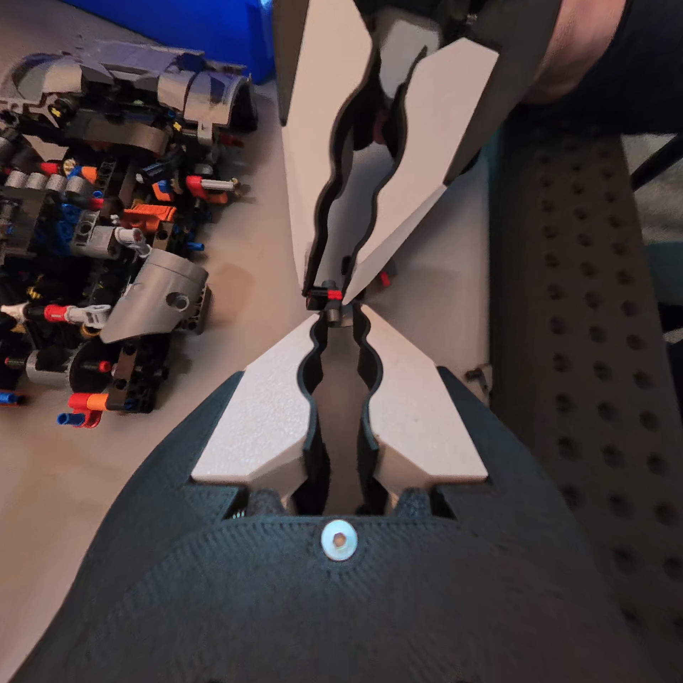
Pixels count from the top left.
what is distance between the spot at (x=1, y=293) and the spot at (x=70, y=482)
a. 9 cm b. 16 cm c. 5 cm d. 28 cm
a

Judging from the image, how far is the spot at (x=558, y=282) from the spot at (x=624, y=261)?
a. 4 cm b. 5 cm c. 8 cm
b

From where the camera stands, is the spot at (x=1, y=293) or the spot at (x=558, y=282) closer?
a. the spot at (x=558, y=282) b. the spot at (x=1, y=293)
b

I need to know which is nearer the camera, the spot at (x=580, y=509) or the spot at (x=624, y=261).
a. the spot at (x=624, y=261) b. the spot at (x=580, y=509)
b

Is the spot at (x=70, y=482) less than 5.8 cm away from where the picture was taken?
a. Yes b. No
b

Is the spot at (x=398, y=155) less than 19 cm from the camera?
a. Yes b. No
a

Work out how far the spot at (x=429, y=265) is from the spot at (x=580, y=509).
a. 7 cm b. 4 cm c. 15 cm
c

